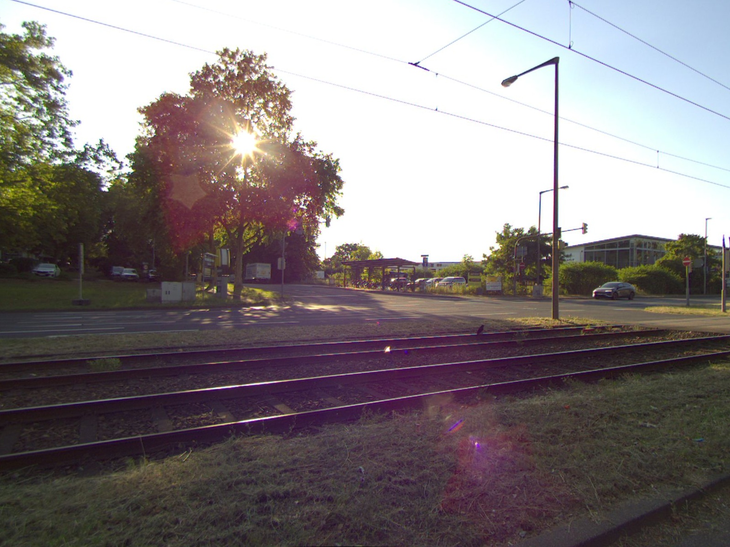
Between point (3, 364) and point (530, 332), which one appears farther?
point (530, 332)

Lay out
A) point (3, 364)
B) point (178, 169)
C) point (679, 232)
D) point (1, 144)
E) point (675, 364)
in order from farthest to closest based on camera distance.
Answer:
point (679, 232) > point (178, 169) > point (1, 144) > point (675, 364) > point (3, 364)

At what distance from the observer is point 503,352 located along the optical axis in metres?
9.64

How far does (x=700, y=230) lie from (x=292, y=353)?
7141 centimetres

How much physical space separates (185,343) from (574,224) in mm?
35794

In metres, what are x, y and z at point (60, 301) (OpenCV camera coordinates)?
(-16.18, 1.42, 23.21)

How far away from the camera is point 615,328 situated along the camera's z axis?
553 inches

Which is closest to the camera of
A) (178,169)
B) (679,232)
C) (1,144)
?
(1,144)

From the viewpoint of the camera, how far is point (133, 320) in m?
15.0

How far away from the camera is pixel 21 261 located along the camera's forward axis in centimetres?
5037

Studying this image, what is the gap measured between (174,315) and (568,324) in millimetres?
14648

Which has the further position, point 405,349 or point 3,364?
point 405,349

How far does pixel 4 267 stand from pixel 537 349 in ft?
157

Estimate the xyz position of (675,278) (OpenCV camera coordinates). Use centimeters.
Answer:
(4316, 70, 6441)

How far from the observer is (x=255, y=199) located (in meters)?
37.3

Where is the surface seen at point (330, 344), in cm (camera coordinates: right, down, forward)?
(-82, 158, 1033)

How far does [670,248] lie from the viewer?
6872 cm

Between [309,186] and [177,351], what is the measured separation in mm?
29362

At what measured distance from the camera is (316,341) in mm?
10252

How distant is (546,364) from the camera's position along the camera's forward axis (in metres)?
8.38

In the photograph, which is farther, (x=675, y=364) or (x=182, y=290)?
(x=182, y=290)

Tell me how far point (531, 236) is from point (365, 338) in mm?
41754

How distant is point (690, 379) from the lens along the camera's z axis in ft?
20.8
